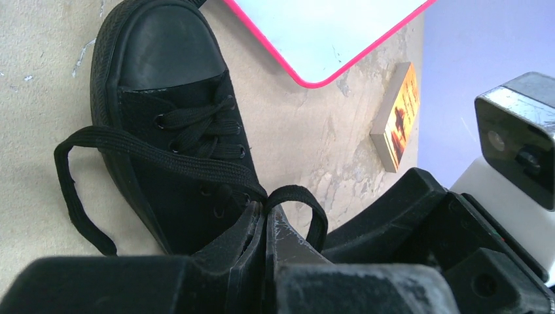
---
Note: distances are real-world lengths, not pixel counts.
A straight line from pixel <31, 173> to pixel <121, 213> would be 2.1in long.
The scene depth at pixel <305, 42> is 9.1in.
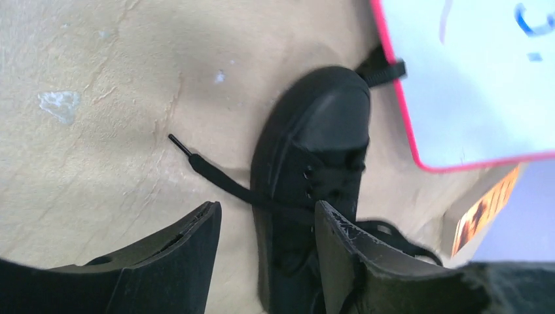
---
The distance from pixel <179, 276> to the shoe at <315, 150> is 5.1in.
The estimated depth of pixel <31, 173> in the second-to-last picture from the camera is 5.7in.
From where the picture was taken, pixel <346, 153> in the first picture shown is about 15.7in away.
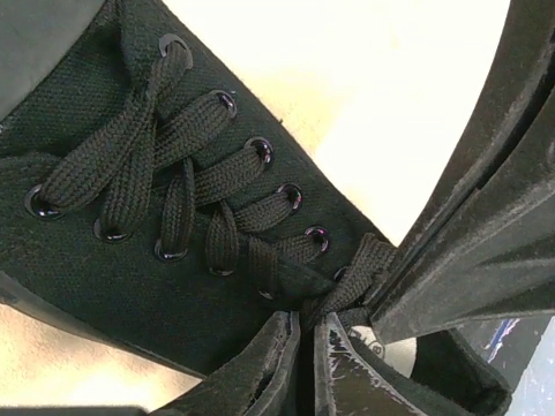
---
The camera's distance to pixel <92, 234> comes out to 5.1in.
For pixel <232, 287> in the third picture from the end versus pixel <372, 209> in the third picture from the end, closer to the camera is pixel <232, 287> in the third picture from the end.
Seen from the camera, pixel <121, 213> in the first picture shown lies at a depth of 7.1in.
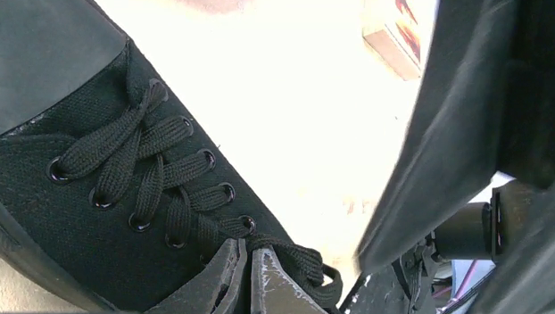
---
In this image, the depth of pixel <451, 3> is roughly 5.1in.
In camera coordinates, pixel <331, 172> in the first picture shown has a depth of 14.6in.
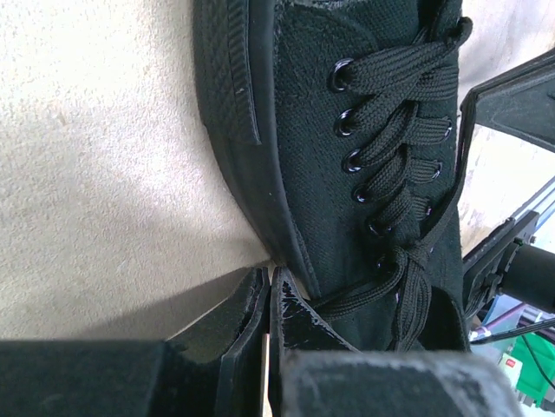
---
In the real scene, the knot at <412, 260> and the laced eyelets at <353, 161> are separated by 2.0in, point to point.
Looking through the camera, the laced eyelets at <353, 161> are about 4.6in away.
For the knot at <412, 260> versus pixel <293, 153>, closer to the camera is pixel <293, 153>.
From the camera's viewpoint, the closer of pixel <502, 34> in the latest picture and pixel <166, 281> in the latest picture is pixel <166, 281> in the latest picture.
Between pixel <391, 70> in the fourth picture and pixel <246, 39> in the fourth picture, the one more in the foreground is pixel <246, 39> in the fourth picture.
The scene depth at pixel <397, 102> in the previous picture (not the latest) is 17.5in.
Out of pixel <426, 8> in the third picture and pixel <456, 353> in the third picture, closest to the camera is pixel <456, 353> in the third picture.
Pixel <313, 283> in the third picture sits 5.7in from the camera.
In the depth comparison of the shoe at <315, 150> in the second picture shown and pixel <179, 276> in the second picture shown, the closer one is pixel <179, 276> in the second picture shown.
